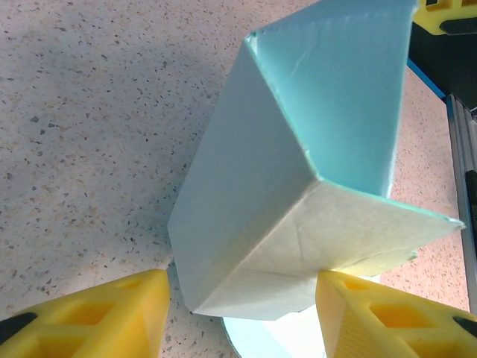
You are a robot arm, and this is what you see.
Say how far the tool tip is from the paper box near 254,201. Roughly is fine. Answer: approximately 3 centimeters
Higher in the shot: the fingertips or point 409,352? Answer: the fingertips
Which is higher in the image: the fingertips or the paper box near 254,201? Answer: the paper box near 254,201
